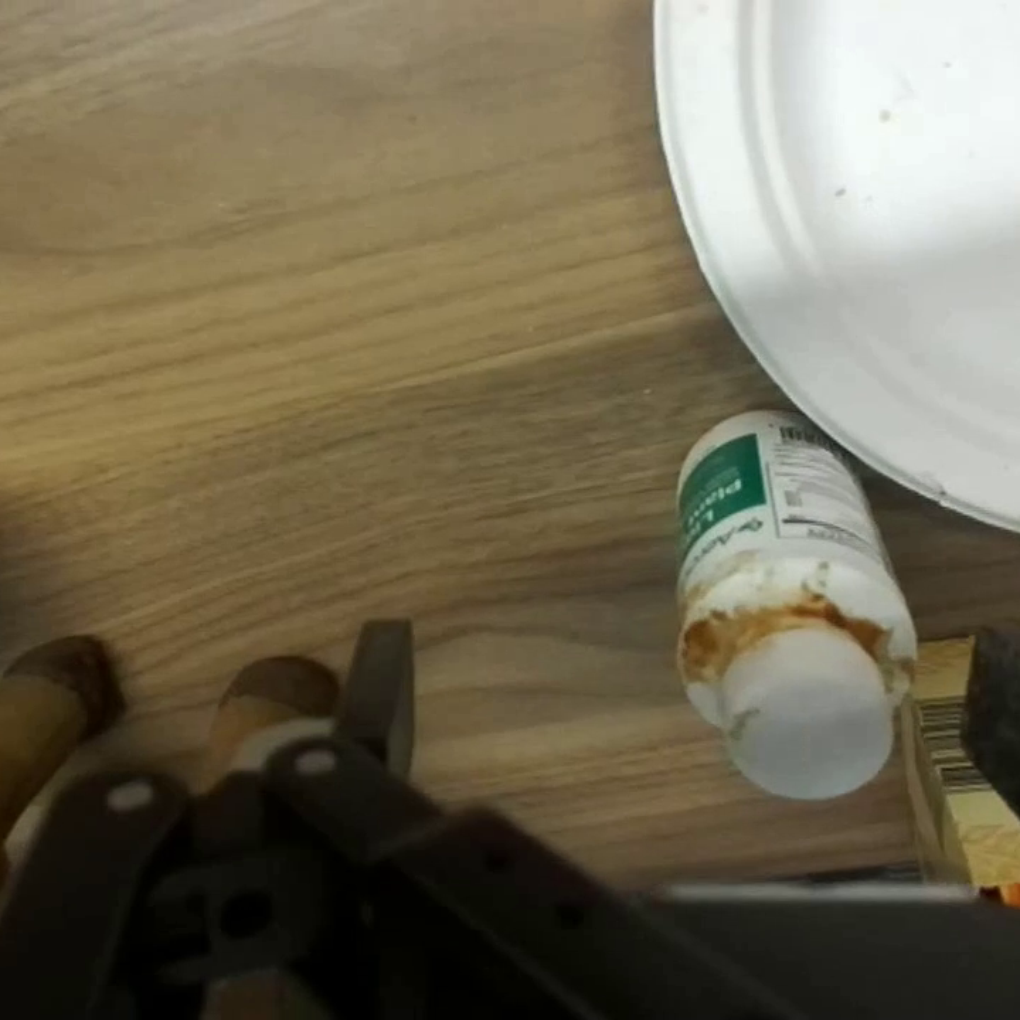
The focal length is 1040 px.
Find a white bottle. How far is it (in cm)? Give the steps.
Pixel: (798, 628)
Edge pixels: (680, 606), (904, 604)
Span in pixels = √((904 − 680)² + (606 − 604)²) = 224 px
Physical span ≈ 3.8 cm
Depth = focal length × physical span / span in pixels = 1040 × 3.8 / 224 = 17.6 cm
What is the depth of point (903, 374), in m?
0.222
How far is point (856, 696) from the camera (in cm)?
16.4
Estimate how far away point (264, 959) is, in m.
0.116
